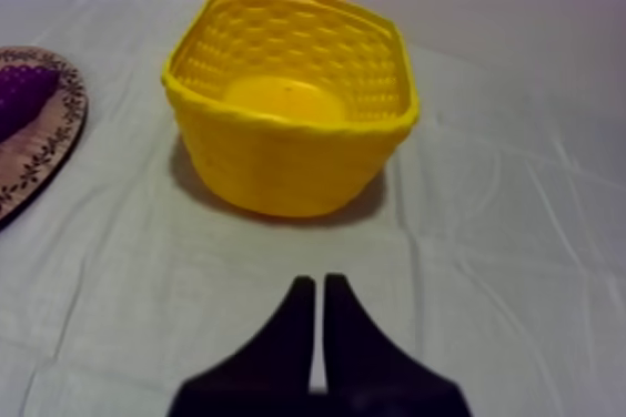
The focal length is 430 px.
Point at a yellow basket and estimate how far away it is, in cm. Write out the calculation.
Position in the image: (283, 166)
Edges: (173, 109), (420, 109)
Apparent span = 420 - 173 = 247 px
Actual span ≈ 16.6 cm
Distance from the camera = focal length · actual span / apparent span = 430 · 16.6 / 247 = 28.9 cm
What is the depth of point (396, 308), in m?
0.308
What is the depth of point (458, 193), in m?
0.410
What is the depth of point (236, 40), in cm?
39.9
